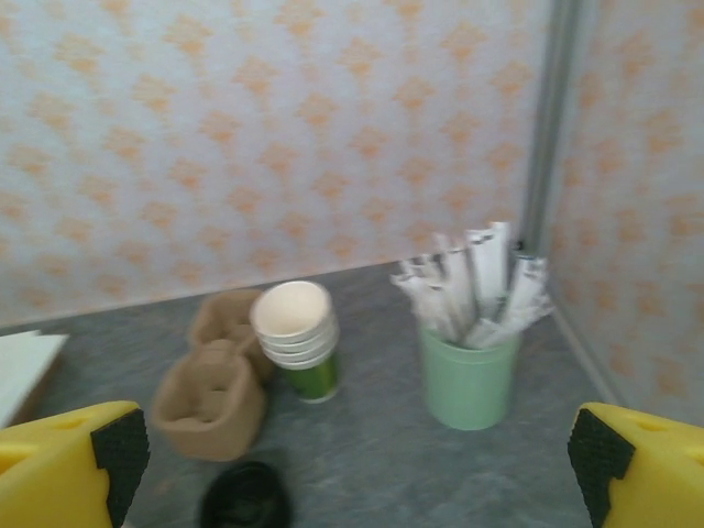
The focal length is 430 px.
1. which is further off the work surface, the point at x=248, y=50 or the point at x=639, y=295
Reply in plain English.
The one that's higher is the point at x=248, y=50.
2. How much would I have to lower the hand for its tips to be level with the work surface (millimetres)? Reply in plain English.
The tool tip's height over the work surface is 426 mm.
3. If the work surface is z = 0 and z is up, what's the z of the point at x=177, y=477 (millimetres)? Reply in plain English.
Relative to the work surface, the height of the point at x=177, y=477 is 0 mm.
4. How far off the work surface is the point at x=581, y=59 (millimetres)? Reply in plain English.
Measured up from the work surface, the point at x=581, y=59 is at 311 mm.
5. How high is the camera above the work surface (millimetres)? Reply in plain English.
The camera is 513 mm above the work surface.
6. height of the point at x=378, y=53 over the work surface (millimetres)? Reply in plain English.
The point at x=378, y=53 is 345 mm above the work surface.
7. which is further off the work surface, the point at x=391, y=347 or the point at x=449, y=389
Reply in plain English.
Of the point at x=391, y=347 and the point at x=449, y=389, the point at x=449, y=389 is higher.
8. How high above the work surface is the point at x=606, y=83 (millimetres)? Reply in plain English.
Measured up from the work surface, the point at x=606, y=83 is at 298 mm.
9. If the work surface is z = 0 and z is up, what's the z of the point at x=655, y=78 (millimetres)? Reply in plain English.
Relative to the work surface, the height of the point at x=655, y=78 is 329 mm.
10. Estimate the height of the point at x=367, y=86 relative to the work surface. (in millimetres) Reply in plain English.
Relative to the work surface, the height of the point at x=367, y=86 is 304 mm.
